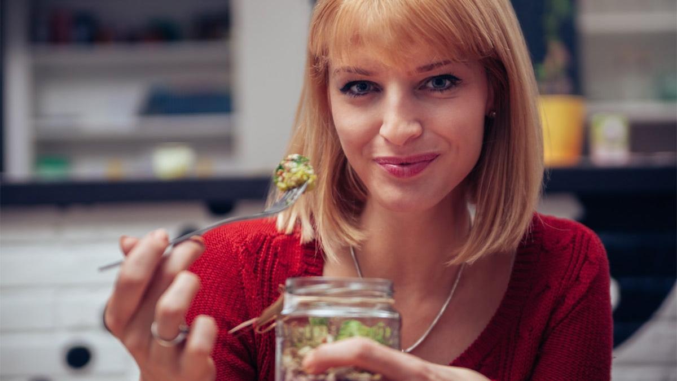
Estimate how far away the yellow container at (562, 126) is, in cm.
220.5
